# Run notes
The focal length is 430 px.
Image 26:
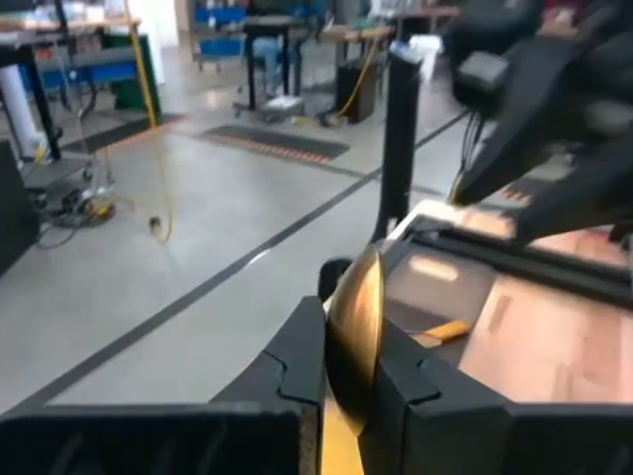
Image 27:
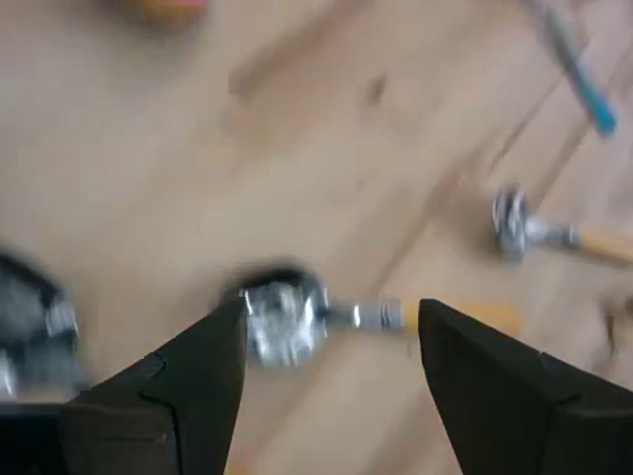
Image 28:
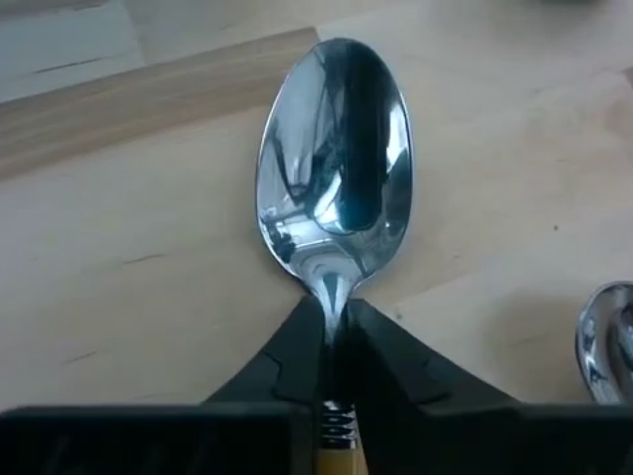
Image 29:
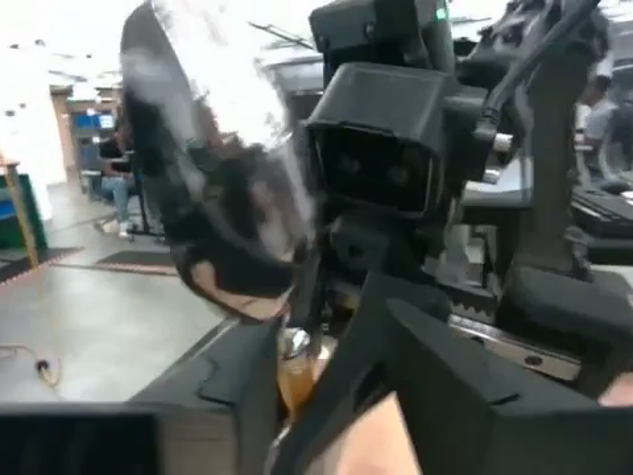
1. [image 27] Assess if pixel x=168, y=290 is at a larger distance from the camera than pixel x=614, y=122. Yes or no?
No.
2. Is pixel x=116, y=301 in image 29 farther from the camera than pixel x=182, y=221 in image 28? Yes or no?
Yes.
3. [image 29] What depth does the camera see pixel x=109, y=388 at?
199.0 centimetres.
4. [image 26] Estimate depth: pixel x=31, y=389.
142.3 centimetres.
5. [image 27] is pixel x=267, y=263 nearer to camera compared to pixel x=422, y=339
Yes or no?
No.
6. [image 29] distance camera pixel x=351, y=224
18.0 centimetres.
